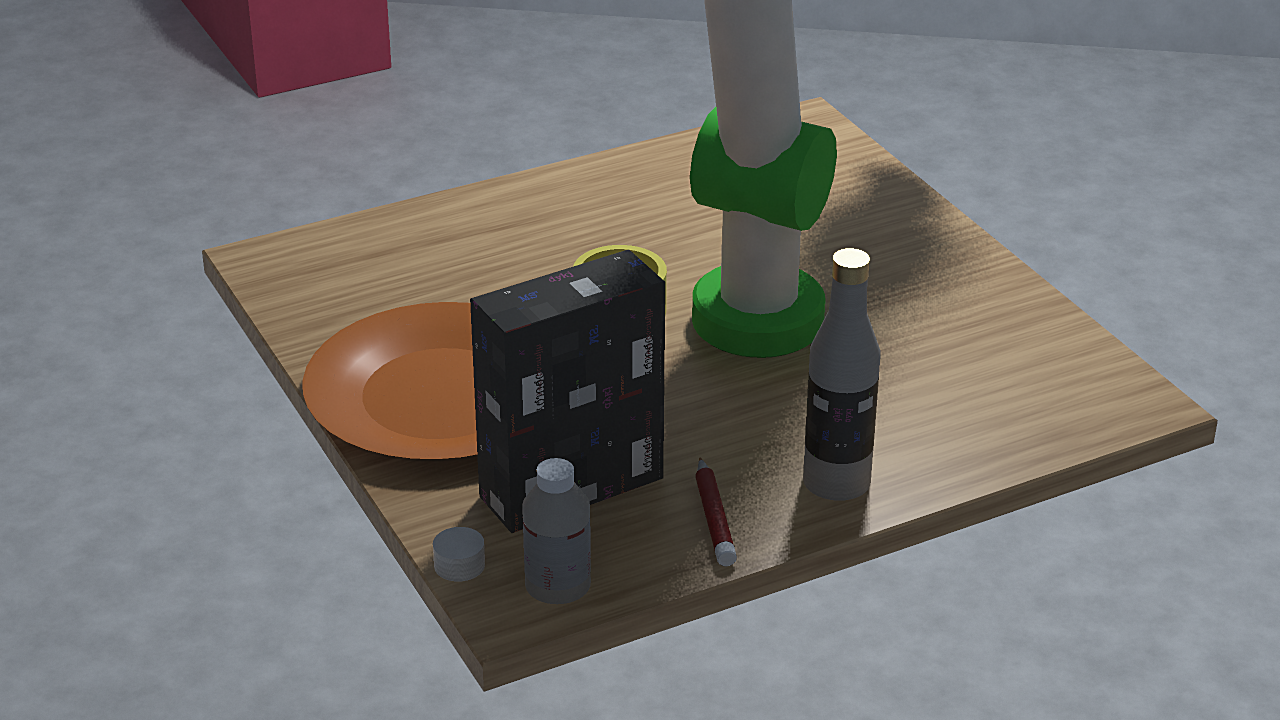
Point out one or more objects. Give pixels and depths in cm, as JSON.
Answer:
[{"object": "plate", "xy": [399, 382], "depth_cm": 213.1}]

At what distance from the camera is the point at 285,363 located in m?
2.163

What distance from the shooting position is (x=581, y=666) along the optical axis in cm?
304.5

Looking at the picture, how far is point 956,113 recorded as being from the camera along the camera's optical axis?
4.326m

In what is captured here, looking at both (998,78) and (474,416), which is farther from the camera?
(998,78)

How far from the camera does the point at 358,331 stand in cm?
217.5

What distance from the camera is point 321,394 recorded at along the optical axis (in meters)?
2.093

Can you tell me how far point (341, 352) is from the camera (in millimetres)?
2151

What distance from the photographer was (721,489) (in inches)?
78.92

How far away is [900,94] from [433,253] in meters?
2.218

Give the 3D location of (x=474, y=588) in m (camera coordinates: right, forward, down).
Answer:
(-0.138, 1.893, 0.190)

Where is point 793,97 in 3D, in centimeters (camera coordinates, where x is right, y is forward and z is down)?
(13.7, 203.9, -23.5)

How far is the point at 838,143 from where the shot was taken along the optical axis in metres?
2.520

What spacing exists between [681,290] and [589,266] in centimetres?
36.4

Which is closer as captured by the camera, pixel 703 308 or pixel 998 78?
pixel 703 308

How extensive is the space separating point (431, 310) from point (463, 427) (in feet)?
0.578

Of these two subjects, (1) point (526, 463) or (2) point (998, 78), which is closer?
(1) point (526, 463)

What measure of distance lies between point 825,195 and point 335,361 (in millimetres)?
486
